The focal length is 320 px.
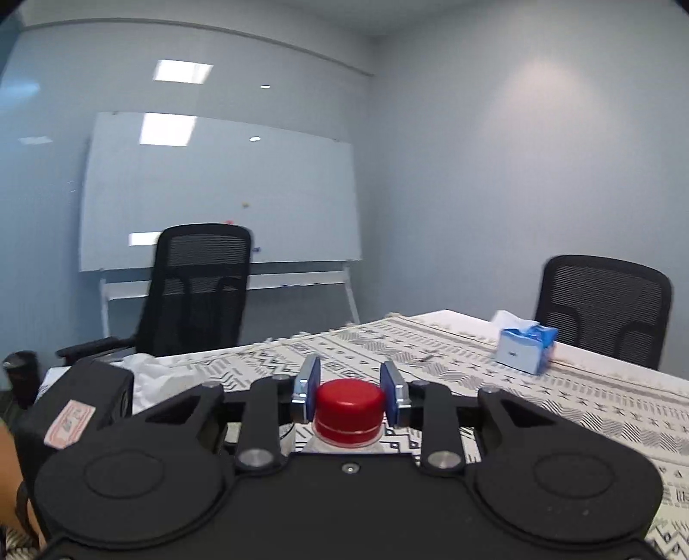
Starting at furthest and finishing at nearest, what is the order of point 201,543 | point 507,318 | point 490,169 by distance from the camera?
1. point 490,169
2. point 507,318
3. point 201,543

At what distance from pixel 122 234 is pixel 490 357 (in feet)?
5.50

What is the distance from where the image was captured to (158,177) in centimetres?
142.9

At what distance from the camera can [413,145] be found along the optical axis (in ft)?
6.65

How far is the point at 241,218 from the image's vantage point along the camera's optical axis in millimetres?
1730

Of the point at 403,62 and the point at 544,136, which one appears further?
the point at 403,62

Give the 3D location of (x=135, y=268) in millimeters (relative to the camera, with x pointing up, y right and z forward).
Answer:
(118, -1098, 1389)

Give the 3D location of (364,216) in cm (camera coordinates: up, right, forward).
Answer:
(56.2, 11.8, 238.3)

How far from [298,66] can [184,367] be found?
2291mm

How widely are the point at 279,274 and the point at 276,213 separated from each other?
37.3 centimetres

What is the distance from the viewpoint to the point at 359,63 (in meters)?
2.18

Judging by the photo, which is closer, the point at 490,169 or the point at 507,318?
the point at 507,318

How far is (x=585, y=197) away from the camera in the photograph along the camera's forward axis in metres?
1.21

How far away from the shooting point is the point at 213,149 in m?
1.61

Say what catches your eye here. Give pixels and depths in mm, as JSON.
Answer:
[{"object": "red cap", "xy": [349, 400], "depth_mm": 113}]

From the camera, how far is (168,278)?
956 mm

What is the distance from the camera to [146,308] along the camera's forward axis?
926 mm

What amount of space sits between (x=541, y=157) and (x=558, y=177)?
0.15 metres
